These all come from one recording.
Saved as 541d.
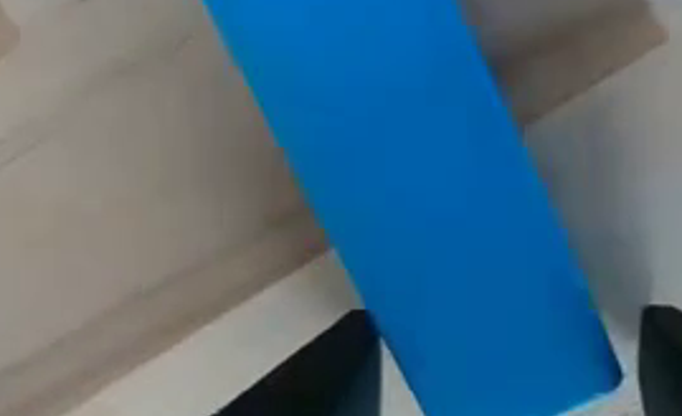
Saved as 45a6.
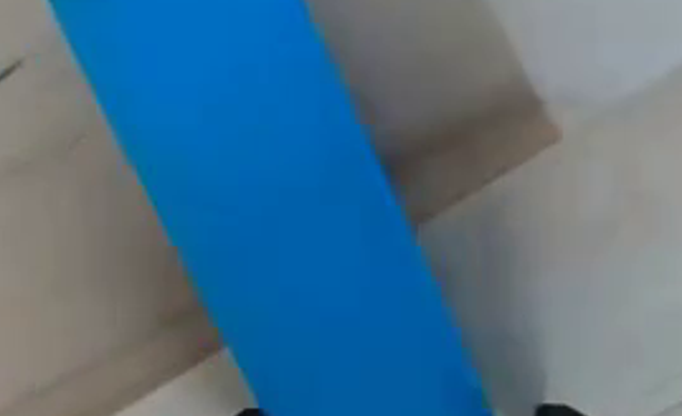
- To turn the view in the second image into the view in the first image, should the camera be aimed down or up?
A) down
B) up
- A
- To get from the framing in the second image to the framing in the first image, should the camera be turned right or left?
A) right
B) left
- B
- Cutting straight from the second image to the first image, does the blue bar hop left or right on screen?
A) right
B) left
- A
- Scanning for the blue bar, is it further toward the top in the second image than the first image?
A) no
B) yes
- A
